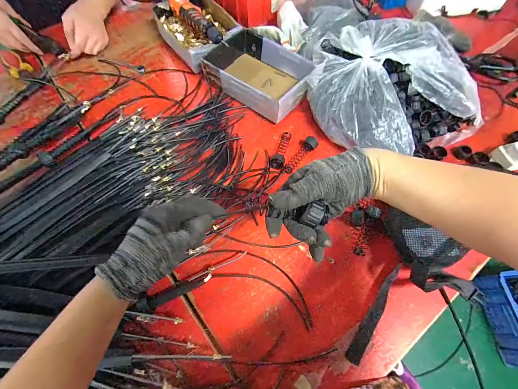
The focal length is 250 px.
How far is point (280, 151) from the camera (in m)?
0.56
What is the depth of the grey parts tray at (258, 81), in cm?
64.6
